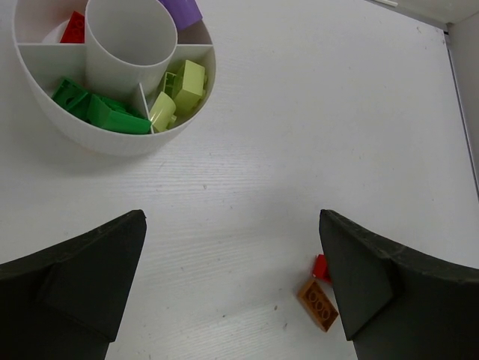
the red lego near 74,28 left/right of gripper = left
the white divided dish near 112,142 L-R distance from jaws = left: 9.4 cm
TCP lateral offset to the round white cup = left: 8.8 cm
lateral gap from the jaws to the lilac lego near 181,12 = left: 4.4 cm
the lilac lego near 181,12 depth estimate = 24.6 cm
